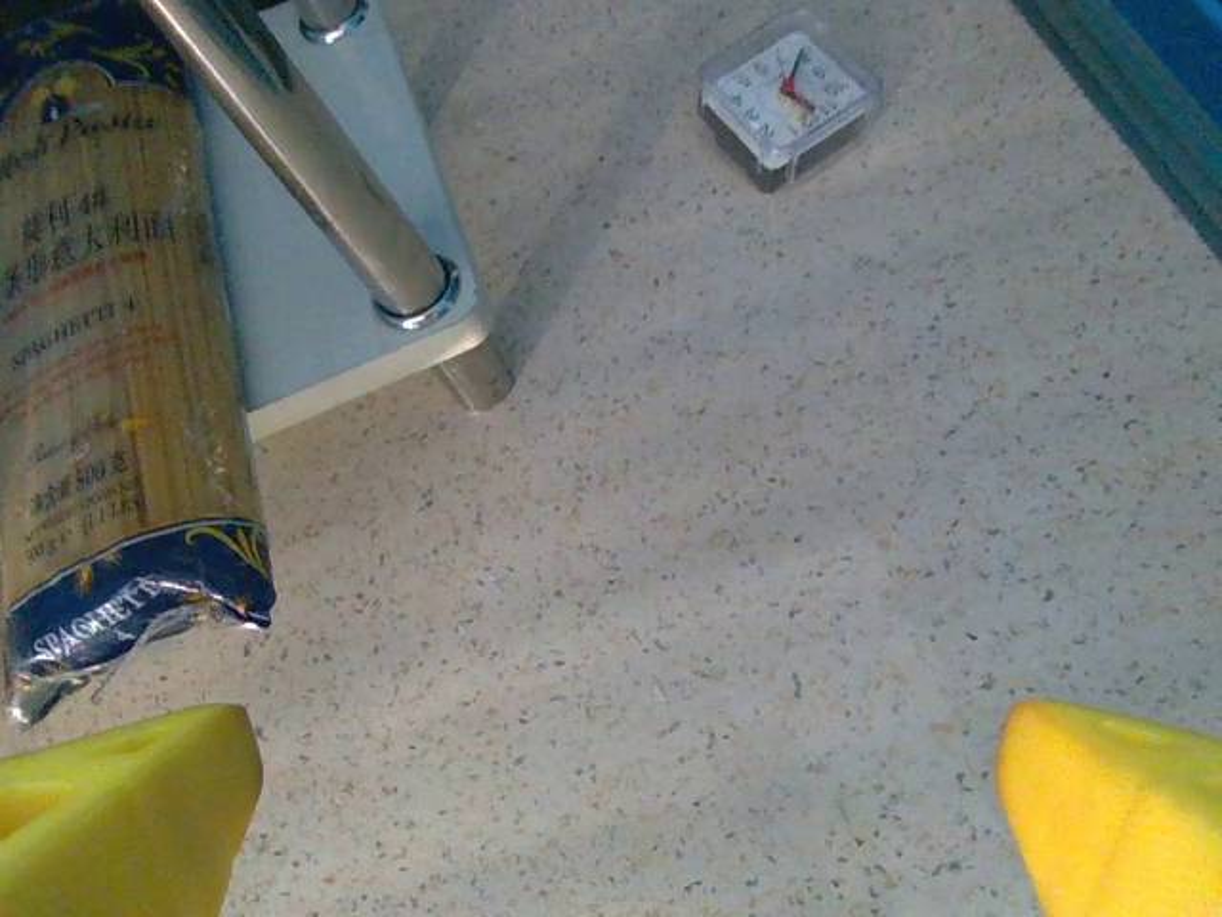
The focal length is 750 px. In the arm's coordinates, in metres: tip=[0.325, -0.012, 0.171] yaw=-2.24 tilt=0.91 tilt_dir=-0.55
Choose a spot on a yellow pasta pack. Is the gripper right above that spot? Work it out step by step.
Yellow pasta pack: at (134, 539)
Where the gripper would land: (706, 789)
Gap right in the picture ≈ -0.144 m
Gap up in the picture ≈ 0.061 m
Picture right, in the arm's axes = (cos(yaw), sin(yaw)) = (cos(-2.24), sin(-2.24)) = (-0.620, -0.784)
Picture up, in the arm's axes = (-sin(yaw), cos(yaw)) = (0.784, -0.620)
Move = gap right × picture right + gap up × picture up = -0.144 × (-0.620, -0.784) + 0.061 × (0.784, -0.620) = (0.137, 0.075) m
New position = tip + move = (0.325, -0.012) + (0.137, 0.075) = (0.462, 0.063) m
Distance to move = √(0.137² + 0.075²) = 0.156 m
Lined up (within 0.02 m)? 0.156 ≥ 0.02, so no
